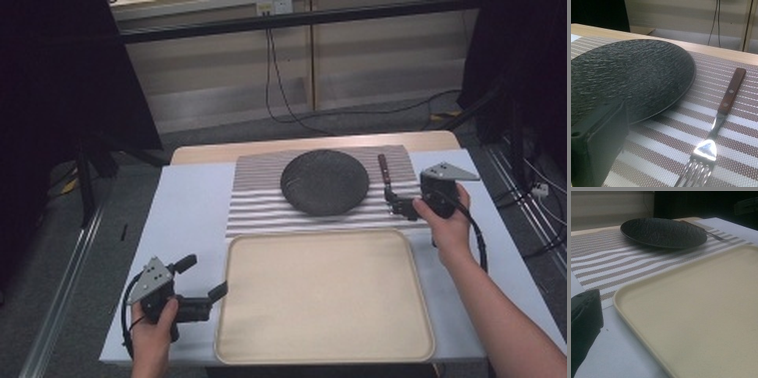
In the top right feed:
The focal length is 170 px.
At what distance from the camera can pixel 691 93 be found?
9.22 inches

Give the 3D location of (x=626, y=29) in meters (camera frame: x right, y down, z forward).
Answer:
(-0.271, -0.472, 1.293)

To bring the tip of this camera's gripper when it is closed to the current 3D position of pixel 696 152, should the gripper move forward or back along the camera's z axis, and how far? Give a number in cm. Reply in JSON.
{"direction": "forward", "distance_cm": 5.7}

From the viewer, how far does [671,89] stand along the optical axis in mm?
221

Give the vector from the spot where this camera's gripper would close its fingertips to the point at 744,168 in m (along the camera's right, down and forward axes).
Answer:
(0.048, 0.063, 0.036)

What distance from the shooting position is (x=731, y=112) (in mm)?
197

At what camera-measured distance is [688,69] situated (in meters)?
0.242

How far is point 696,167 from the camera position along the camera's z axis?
0.155m

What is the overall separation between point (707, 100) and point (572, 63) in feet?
0.728

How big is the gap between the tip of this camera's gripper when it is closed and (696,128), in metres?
0.085

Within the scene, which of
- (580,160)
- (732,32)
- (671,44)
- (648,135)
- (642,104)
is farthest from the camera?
(732,32)

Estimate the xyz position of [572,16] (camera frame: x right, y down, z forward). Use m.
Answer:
(-0.453, -0.387, 0.914)

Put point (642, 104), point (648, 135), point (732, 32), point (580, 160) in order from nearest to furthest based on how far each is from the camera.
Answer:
point (580, 160) < point (648, 135) < point (642, 104) < point (732, 32)

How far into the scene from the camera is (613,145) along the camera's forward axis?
7.8 cm

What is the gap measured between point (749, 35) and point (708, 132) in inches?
49.80

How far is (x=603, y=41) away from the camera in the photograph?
402 millimetres

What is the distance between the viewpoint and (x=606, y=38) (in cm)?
41.7

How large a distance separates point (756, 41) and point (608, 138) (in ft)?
4.629

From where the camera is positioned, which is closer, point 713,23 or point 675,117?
point 675,117

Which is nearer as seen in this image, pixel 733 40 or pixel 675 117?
pixel 675 117

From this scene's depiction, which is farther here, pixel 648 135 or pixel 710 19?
pixel 710 19

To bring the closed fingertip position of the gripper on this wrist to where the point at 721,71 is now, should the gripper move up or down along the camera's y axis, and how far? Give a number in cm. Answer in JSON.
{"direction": "up", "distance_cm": 4.2}

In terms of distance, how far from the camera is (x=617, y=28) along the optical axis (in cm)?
121.1

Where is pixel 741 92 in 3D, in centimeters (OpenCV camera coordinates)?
(10.7, -0.2, 22.1)

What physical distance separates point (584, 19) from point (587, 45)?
0.699 meters

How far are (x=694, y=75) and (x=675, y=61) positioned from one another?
0.057 m

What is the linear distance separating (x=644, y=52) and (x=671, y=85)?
0.359ft
